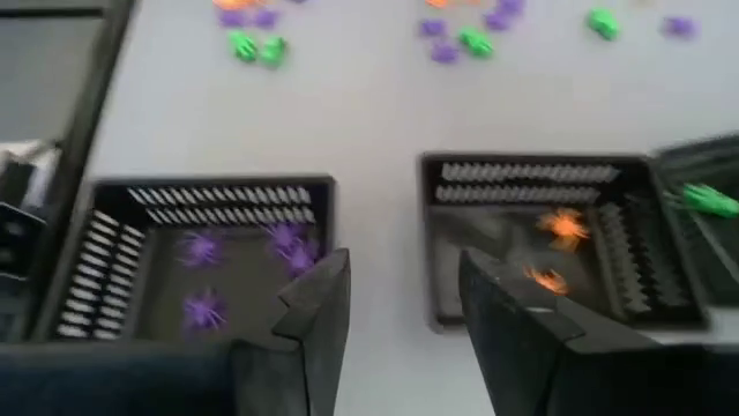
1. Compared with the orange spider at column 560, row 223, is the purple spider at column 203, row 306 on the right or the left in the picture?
left
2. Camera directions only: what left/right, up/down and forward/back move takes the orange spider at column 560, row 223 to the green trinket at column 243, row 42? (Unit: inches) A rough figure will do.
left 10, up 7 and forward 3
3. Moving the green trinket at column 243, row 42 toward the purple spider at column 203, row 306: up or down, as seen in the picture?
down
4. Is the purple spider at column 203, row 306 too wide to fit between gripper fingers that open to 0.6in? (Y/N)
Y.
